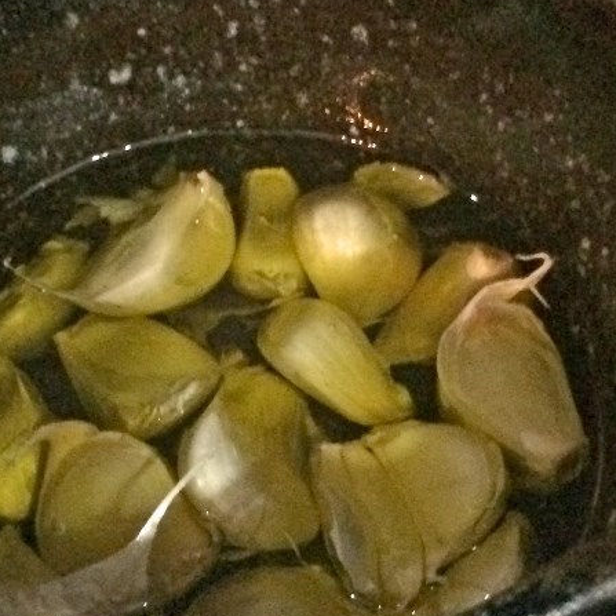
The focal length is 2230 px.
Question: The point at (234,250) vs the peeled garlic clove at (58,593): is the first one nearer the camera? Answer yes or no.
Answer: no

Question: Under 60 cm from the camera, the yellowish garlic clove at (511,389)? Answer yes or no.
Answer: yes

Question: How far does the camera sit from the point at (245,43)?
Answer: roughly 37.5 cm

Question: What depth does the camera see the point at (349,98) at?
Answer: roughly 38.0 cm

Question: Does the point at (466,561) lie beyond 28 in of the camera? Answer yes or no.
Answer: no

